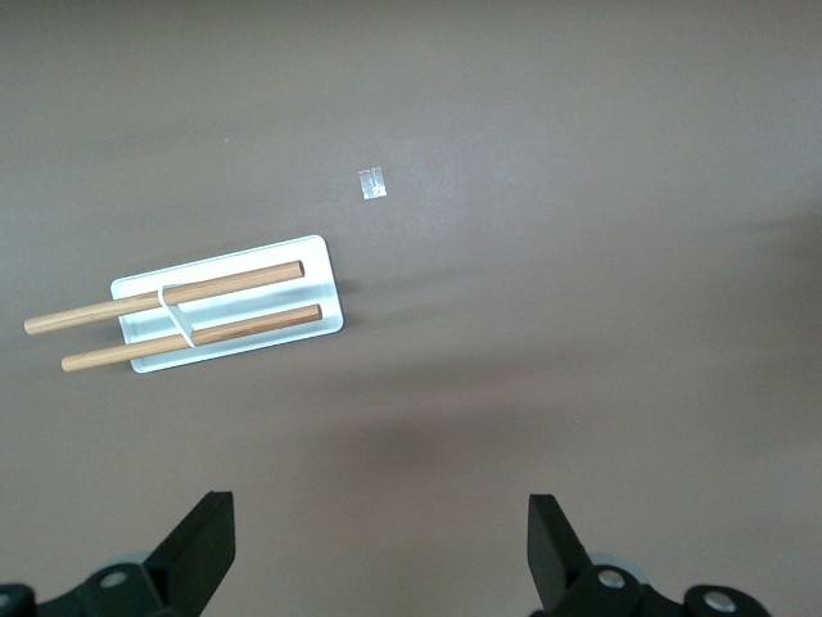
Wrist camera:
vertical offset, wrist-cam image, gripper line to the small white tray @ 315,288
2.2 inches up relative to the gripper axis.
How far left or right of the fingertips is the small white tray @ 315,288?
That's 3.9 inches left.
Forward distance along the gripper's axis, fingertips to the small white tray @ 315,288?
15.0 inches from the fingertips.
